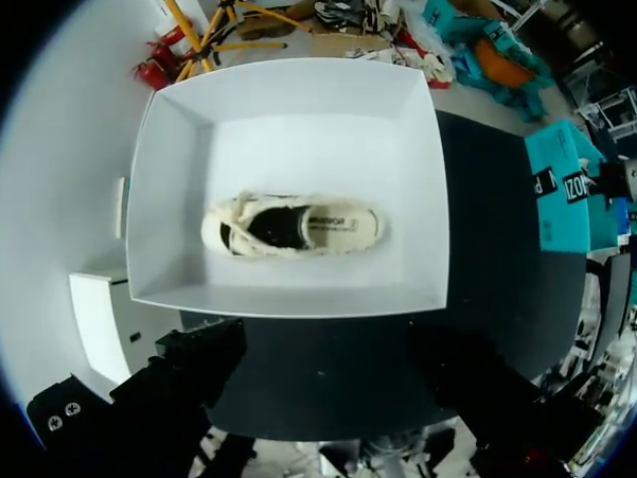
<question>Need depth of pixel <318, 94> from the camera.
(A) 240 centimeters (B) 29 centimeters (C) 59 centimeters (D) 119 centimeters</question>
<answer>B</answer>
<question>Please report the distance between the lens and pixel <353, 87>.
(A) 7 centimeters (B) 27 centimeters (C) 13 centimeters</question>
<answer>B</answer>
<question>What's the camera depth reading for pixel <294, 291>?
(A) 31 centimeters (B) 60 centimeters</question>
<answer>A</answer>
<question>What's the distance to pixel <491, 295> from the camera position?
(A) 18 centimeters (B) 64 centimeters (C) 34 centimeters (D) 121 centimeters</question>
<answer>C</answer>
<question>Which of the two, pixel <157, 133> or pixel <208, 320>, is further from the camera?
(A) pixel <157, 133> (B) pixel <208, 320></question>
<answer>B</answer>
